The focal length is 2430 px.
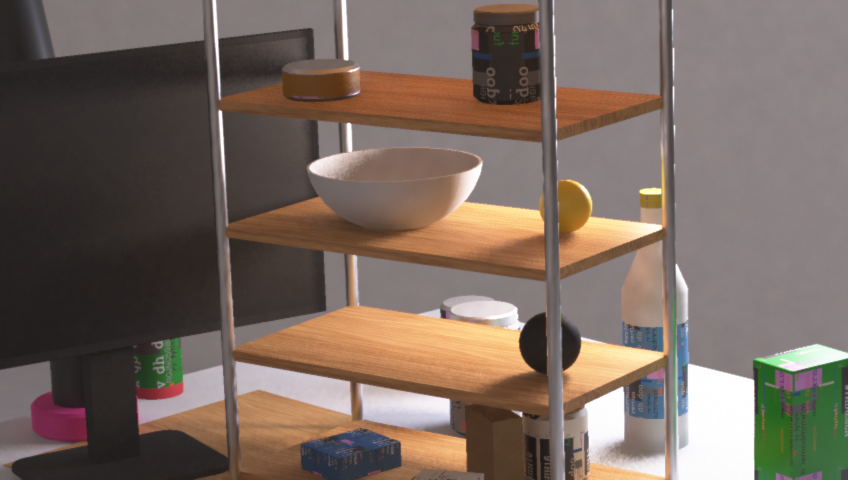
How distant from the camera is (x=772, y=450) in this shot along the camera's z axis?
8.512ft

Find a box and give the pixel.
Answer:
(351, 455)

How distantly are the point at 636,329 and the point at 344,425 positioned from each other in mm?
381

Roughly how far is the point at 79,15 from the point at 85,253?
3.804 metres

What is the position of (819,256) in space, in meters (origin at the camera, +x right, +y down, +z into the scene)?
(0.970, 0.040, 5.953)

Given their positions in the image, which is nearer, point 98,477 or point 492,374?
point 492,374

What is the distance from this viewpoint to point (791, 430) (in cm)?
256.3

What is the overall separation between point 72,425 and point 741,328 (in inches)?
132.59

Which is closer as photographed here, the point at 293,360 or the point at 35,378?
the point at 293,360

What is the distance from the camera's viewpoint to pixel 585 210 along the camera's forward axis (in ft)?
8.458

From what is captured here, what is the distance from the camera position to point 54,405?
2.958m

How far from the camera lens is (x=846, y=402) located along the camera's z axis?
259.8 centimetres

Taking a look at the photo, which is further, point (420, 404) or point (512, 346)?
point (420, 404)

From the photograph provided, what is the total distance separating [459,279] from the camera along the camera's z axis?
627.5 cm

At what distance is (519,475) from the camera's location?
263.0 cm

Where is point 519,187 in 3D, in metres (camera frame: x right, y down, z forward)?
(0.243, -0.133, 6.165)

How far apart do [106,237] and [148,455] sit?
27.0 cm

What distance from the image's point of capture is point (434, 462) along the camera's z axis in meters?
2.762
